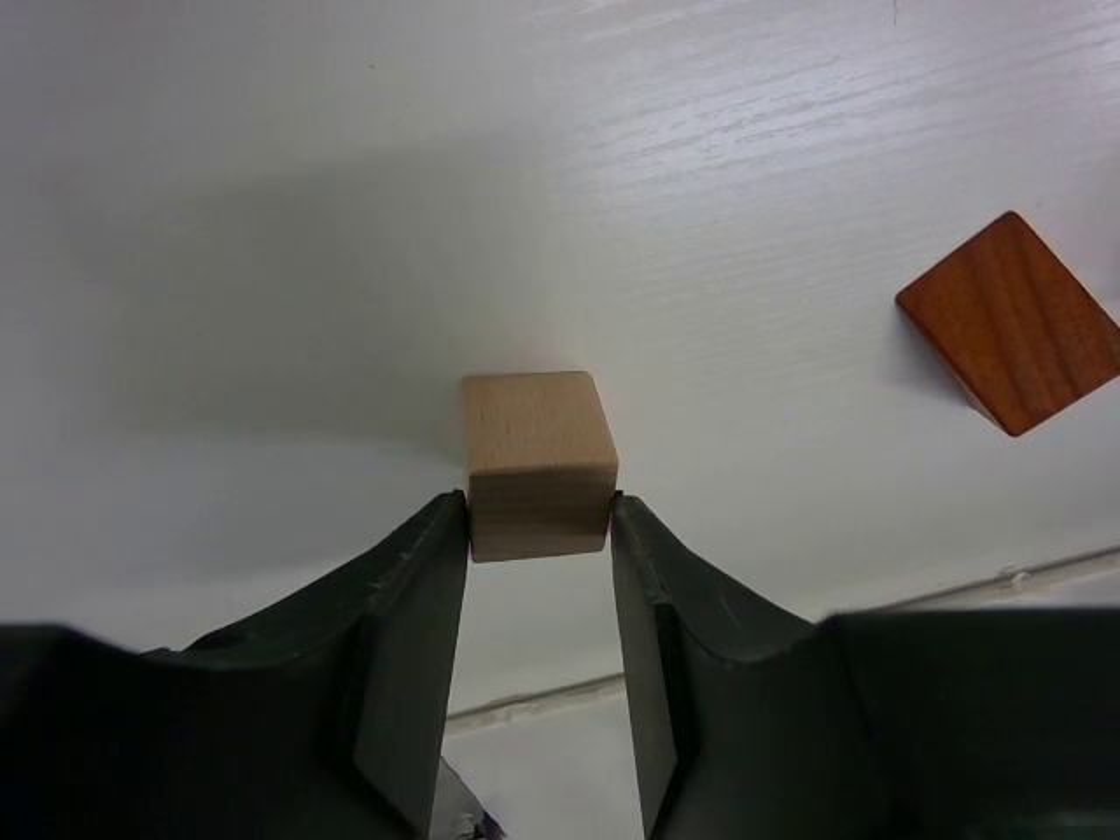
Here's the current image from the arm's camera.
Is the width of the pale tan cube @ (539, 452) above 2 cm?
yep

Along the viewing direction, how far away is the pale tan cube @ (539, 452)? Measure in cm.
13.5 cm

